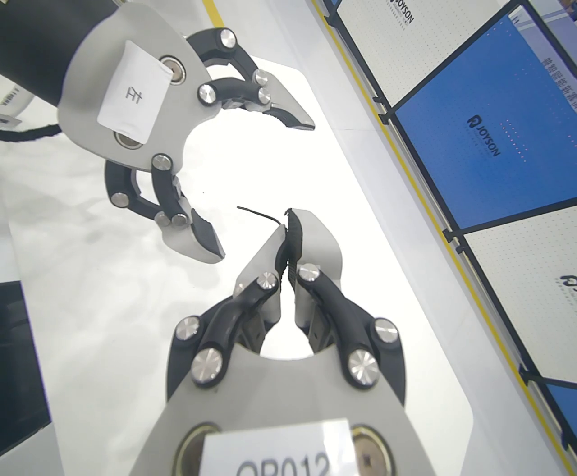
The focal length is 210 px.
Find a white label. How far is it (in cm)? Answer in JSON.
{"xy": [130, 102], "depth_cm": 9.4}
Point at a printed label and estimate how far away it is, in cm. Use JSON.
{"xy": [279, 446], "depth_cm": 4.4}
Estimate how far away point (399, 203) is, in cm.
176.8
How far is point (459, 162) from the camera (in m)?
1.804
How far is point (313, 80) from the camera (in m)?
1.747
